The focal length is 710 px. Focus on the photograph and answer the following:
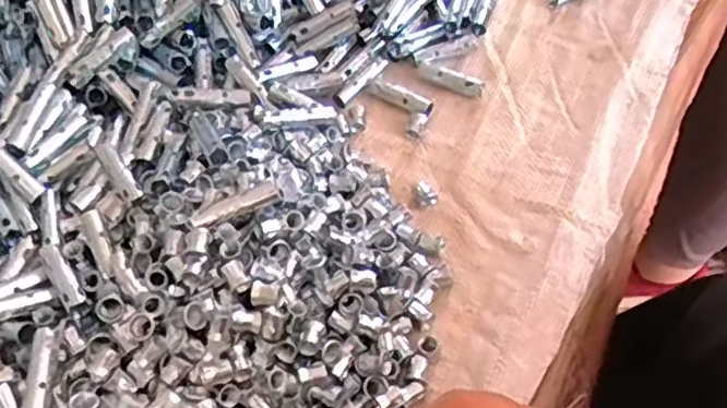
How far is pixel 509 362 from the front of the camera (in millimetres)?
334

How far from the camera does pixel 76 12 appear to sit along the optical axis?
0.411 m

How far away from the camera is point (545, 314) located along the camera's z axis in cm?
34.6

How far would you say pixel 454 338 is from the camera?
1.146 feet

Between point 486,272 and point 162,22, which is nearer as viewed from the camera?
point 486,272

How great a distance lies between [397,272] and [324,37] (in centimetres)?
16.8

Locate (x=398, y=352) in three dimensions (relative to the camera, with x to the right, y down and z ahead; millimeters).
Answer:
(17, 71, 338)

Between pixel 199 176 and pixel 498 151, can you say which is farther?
pixel 498 151

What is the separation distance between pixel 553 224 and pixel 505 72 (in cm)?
11.3

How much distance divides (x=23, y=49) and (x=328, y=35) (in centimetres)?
17.5

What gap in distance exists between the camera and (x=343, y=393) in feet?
1.051

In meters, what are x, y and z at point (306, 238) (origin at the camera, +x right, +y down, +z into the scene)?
(-0.027, 0.016, 0.336)

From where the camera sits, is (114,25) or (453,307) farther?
(114,25)

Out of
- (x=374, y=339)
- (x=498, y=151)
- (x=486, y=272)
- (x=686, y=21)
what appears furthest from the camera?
(x=686, y=21)

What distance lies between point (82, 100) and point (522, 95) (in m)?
0.258

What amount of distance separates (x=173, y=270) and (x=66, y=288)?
5.5cm

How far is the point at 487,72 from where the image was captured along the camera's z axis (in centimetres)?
43.9

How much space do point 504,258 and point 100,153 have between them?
0.218m

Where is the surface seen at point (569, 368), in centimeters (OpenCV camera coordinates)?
(10.1, 8.1, 35.2)

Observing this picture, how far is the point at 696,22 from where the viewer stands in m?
0.456

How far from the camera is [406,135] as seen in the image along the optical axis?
41.5 cm

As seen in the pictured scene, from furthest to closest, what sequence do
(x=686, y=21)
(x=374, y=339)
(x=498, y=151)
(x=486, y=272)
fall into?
(x=686, y=21) > (x=498, y=151) > (x=486, y=272) > (x=374, y=339)

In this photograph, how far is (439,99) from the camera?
42.5 centimetres
